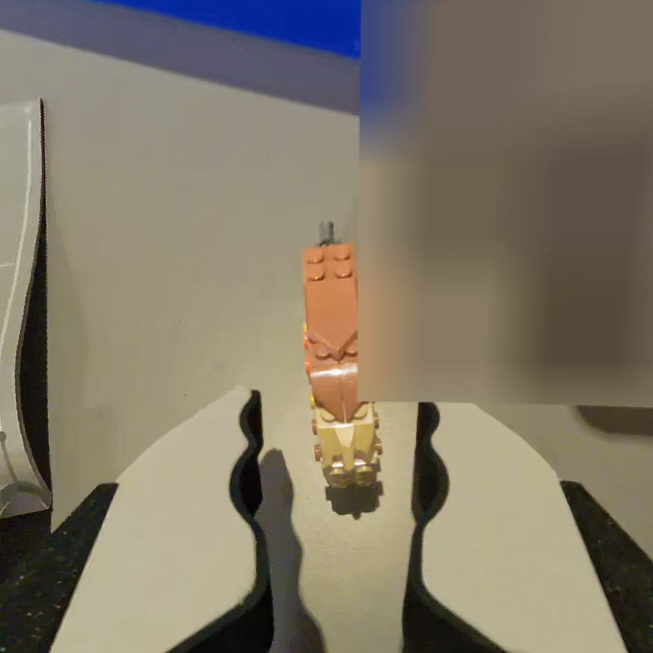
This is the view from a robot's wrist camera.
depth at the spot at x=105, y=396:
18 cm.
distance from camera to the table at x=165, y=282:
21 cm.
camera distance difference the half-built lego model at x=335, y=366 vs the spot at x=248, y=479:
4 cm.
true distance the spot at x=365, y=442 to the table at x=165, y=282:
12 cm.
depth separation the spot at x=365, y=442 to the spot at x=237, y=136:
11 cm.
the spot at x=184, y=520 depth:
8 cm.
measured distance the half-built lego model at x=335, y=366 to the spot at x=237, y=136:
15 cm.
